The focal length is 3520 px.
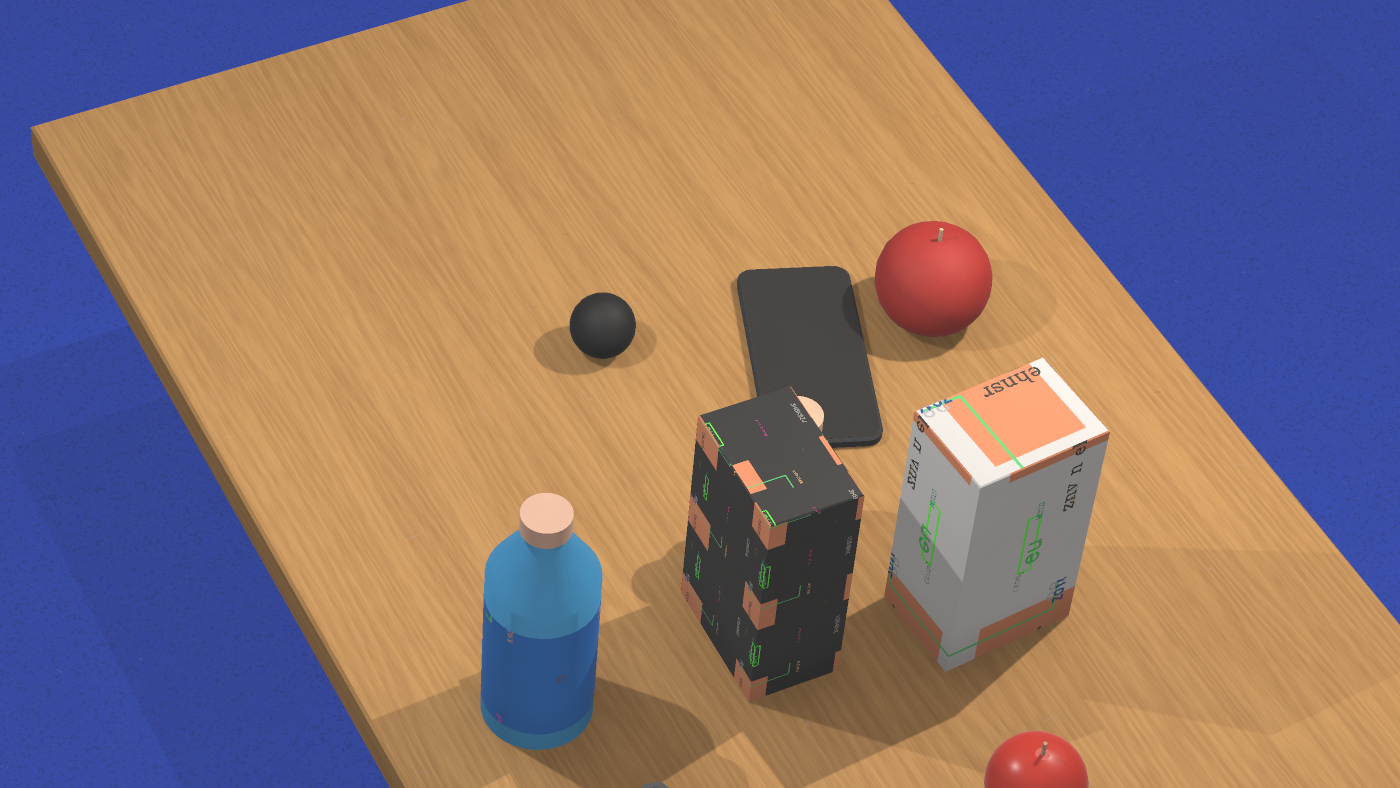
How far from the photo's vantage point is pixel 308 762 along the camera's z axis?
3.162m

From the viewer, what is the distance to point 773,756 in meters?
2.069

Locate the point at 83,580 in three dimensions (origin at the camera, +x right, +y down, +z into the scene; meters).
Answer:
(-0.575, 0.174, 3.287)

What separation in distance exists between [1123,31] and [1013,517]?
76.98 inches

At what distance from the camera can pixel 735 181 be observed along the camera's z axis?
239.8cm

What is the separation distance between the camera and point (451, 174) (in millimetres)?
2384

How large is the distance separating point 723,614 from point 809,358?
0.819ft

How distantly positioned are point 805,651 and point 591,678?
132mm

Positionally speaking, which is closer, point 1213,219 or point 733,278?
point 733,278

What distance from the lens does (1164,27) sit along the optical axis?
392.3 cm

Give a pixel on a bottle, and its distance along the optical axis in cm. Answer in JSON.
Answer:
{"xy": [540, 629], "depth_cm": 197.9}

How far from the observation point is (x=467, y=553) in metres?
2.159

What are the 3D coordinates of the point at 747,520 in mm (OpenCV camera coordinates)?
(27, 72, 2007)

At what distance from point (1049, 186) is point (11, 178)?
3.563 feet

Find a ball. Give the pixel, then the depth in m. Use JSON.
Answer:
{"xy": [602, 325], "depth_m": 2.246}

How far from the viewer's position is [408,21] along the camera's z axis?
97.89 inches

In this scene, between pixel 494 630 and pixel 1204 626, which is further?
pixel 1204 626

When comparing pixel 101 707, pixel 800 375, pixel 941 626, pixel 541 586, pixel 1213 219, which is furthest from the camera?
pixel 1213 219

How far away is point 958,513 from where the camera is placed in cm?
203.1
